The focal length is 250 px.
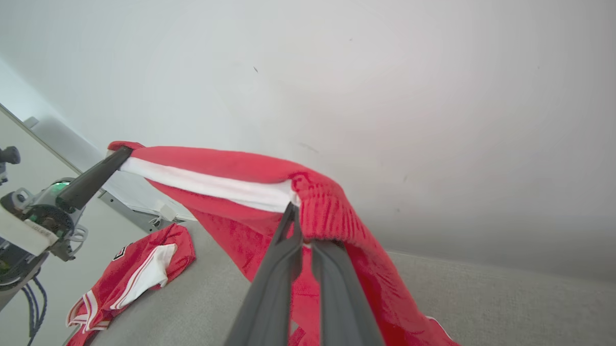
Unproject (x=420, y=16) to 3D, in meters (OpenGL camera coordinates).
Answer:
(0.109, 0.151, -0.236)

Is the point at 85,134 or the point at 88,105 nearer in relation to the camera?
the point at 88,105

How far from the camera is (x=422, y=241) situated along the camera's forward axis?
0.519m

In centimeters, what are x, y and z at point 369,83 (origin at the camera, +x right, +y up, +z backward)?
(7.7, 11.2, -31.4)

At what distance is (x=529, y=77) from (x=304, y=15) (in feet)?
0.794

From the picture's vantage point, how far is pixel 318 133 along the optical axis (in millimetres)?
421

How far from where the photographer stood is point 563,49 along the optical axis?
0.663ft

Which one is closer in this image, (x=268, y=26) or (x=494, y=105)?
(x=494, y=105)

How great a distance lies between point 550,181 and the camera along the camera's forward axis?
0.970 ft

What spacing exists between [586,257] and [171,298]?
64.5 cm

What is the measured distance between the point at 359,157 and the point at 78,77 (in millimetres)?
798

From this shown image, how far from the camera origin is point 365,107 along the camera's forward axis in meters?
0.342

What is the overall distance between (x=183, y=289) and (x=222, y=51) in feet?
1.281

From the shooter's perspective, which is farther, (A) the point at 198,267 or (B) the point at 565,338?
(A) the point at 198,267

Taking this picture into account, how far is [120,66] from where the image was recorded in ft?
1.794

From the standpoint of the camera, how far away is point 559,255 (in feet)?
1.230

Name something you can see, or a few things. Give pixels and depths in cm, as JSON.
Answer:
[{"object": "grey desk", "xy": [494, 303], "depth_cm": 25.9}]

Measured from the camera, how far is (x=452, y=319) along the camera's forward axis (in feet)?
0.850
